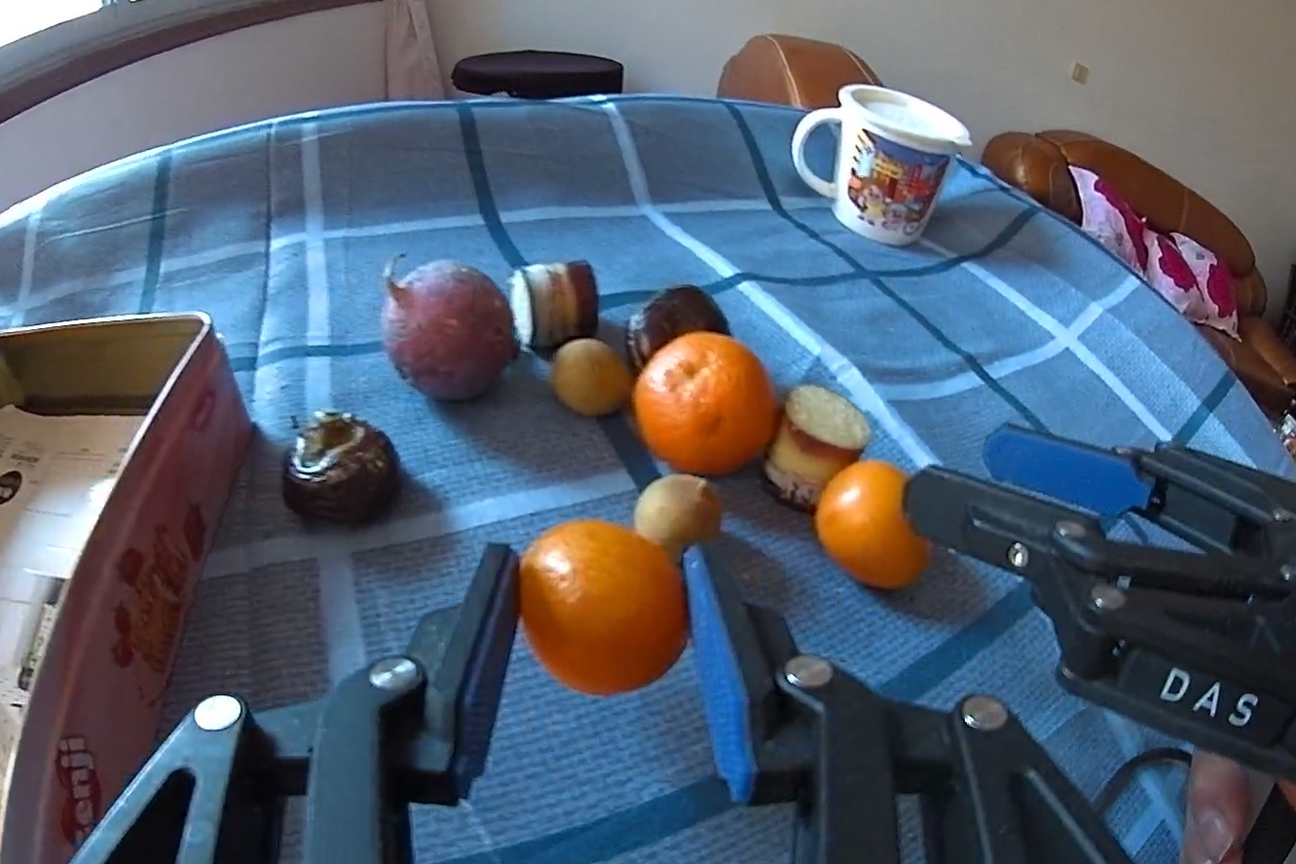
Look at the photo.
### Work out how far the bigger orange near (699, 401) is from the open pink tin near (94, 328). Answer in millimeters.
Straight line: 226 millimeters.

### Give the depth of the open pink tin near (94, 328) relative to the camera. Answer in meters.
About 0.165 meters from the camera.

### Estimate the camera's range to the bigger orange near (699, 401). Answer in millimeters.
Maybe 182 millimeters.

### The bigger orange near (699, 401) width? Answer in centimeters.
Best guess: 4.6 centimeters.

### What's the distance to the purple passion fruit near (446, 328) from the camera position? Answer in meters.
Its depth is about 0.192 meters.

